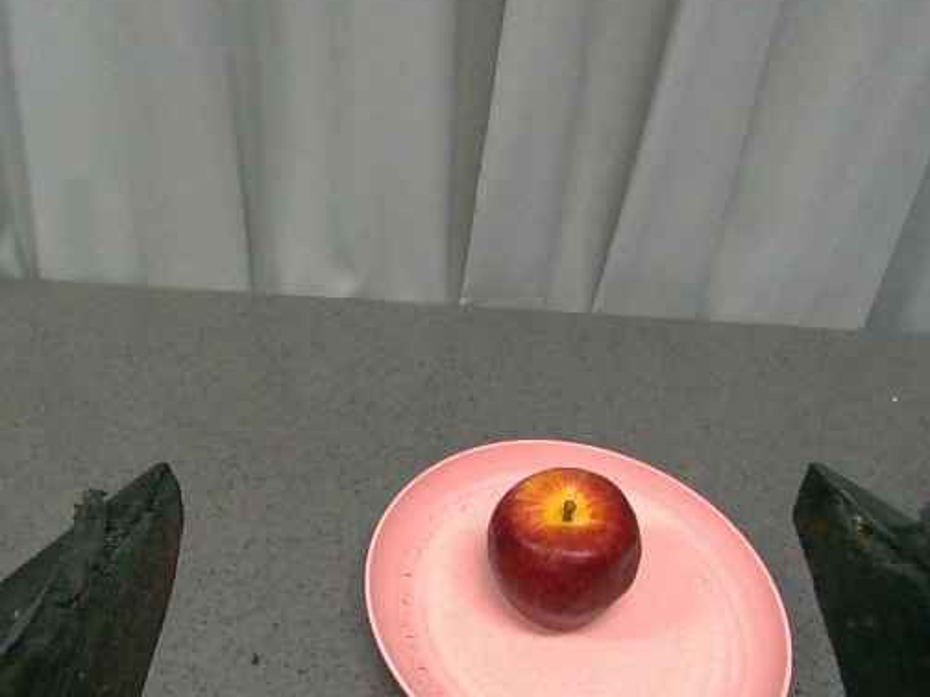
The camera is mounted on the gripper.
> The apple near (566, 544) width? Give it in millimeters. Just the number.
79
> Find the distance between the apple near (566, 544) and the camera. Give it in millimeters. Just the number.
366
